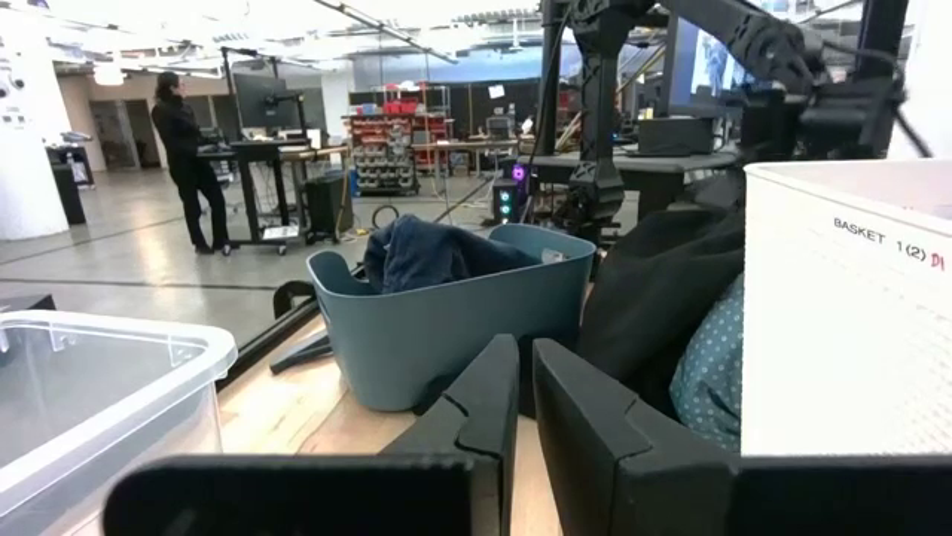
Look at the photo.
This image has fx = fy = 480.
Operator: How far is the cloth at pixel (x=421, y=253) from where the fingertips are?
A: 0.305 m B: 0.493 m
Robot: A
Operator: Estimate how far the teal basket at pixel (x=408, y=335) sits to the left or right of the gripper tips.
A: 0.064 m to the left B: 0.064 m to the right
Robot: A
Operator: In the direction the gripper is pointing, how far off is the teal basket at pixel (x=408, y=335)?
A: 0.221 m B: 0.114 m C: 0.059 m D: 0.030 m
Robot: A
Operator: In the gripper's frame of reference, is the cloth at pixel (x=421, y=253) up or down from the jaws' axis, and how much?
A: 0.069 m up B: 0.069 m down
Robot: B
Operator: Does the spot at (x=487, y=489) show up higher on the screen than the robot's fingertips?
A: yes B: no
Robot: B
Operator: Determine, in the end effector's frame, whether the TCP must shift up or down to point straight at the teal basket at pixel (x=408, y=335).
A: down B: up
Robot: A
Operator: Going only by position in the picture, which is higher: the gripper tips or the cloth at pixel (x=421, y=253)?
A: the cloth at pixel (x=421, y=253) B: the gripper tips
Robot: A
